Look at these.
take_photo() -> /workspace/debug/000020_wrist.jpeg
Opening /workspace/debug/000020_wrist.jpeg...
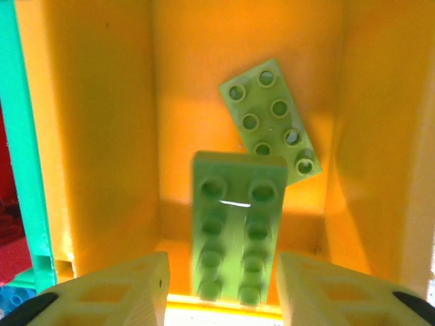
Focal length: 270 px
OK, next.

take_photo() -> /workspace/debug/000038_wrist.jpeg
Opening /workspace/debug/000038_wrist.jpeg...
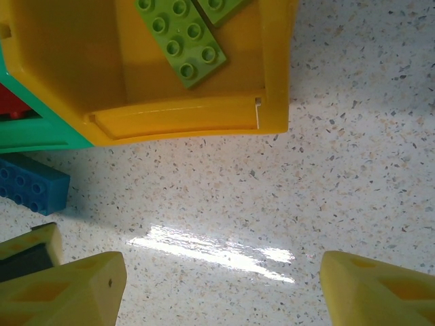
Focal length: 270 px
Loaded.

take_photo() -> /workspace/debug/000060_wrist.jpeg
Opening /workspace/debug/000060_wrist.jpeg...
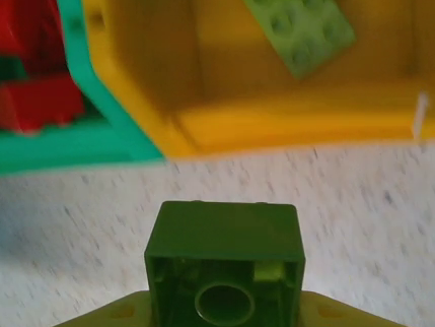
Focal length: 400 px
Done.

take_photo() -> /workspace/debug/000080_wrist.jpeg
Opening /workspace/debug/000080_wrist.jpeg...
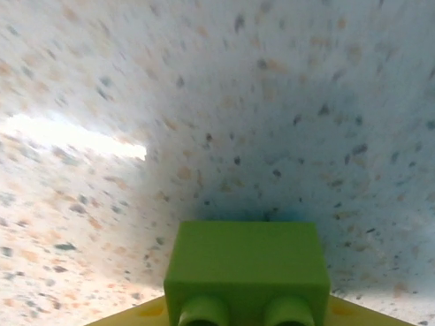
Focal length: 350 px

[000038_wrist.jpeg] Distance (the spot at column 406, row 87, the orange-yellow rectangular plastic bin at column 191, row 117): 12.2 cm
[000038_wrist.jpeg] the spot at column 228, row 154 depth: 18.2 cm
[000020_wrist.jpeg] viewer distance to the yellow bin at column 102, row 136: 10.1 cm
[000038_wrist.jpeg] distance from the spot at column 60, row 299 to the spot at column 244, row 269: 15.4 cm
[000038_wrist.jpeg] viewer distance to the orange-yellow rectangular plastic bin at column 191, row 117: 14.0 cm
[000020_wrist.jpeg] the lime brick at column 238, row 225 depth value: 9.9 cm
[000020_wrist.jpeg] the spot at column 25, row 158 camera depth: 8.6 cm
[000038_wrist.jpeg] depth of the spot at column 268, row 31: 9.1 cm
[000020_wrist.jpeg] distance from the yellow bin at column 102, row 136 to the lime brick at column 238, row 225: 6.2 cm
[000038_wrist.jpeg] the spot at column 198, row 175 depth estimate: 19.1 cm
